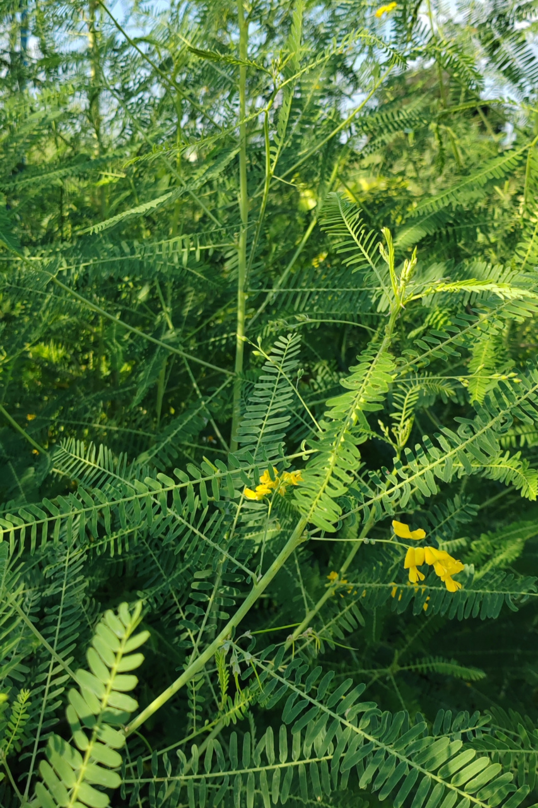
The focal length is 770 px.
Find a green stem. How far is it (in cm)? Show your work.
Location: (225, 630)
Endpoints: (130, 733), (304, 520)
Size in pixels = √((304 - 130)² + (733 - 520)²) = 275 px
Actual size ≈ 11.8 cm
Depth = focal length × actual size / size in pixels = 770 × 11.8 / 275 = 33.0 cm
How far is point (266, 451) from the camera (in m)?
0.37
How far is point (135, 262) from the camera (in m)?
0.49
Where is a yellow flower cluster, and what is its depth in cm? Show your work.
Location: (429, 558)
Endpoints: (393, 528), (460, 588)
Size in pixels = √((460 - 393)² + (588 - 528)²) = 90 px
Actual size ≈ 4.0 cm
Depth = focal length × actual size / size in pixels = 770 × 4.0 / 90 = 34.2 cm
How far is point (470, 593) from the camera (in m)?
0.40
